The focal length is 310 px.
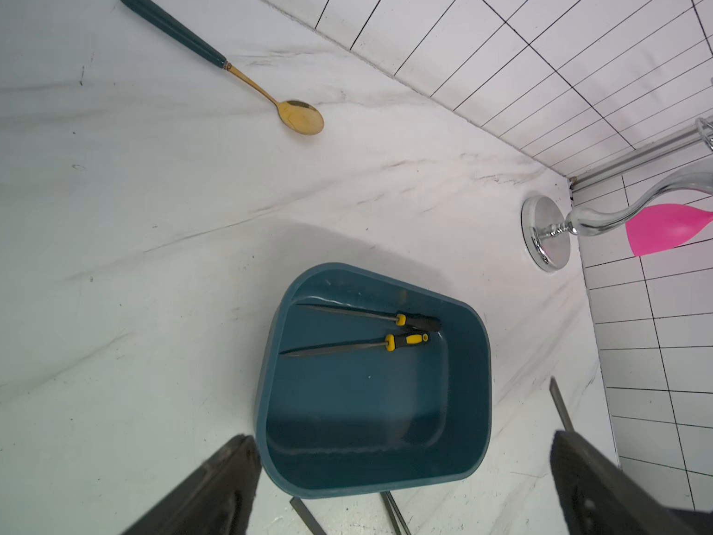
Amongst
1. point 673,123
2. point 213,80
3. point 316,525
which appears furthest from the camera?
point 673,123

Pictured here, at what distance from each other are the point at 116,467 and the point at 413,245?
13.28 inches

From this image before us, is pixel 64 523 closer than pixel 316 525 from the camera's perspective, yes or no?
Yes

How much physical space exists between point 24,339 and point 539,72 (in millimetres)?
647

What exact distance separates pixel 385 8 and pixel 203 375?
0.436 m

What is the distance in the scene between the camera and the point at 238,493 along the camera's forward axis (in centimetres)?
8.1

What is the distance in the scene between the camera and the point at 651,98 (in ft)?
1.639

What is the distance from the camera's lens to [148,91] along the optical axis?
29.1 centimetres

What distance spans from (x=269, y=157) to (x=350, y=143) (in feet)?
0.358

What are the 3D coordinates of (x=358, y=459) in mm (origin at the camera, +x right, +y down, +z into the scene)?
(4, 175, 306)

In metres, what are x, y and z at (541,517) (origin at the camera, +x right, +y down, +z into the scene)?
(0.277, 0.352, 0.435)

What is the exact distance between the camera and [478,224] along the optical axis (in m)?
0.499

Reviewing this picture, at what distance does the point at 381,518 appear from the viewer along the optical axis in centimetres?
31.5

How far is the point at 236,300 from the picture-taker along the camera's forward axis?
0.290m

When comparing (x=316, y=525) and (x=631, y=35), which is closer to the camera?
(x=316, y=525)

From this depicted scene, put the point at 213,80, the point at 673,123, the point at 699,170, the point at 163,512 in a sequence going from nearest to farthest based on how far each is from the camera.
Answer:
the point at 163,512
the point at 213,80
the point at 699,170
the point at 673,123

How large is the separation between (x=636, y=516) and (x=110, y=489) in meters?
0.290

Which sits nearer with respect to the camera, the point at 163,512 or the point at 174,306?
the point at 163,512

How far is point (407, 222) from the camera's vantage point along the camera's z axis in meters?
0.416

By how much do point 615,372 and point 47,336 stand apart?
92.2 centimetres

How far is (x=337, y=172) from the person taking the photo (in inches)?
14.76

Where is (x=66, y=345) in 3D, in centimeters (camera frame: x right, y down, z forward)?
(-19.0, 4.8, 23.2)

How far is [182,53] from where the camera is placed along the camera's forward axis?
313mm
